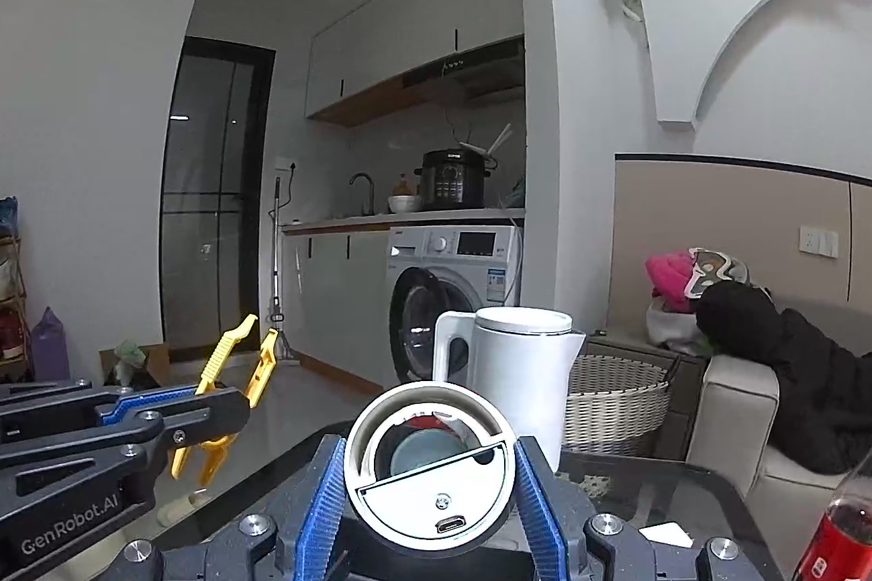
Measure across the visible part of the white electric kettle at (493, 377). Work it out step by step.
True span ≈ 19.3 cm
Edges: (433, 365), (567, 393)
Apparent span = √((567 - 433)² + (393 - 365)²) = 137 px
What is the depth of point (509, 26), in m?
1.327
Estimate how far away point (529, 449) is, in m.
0.111
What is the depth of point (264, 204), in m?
2.399
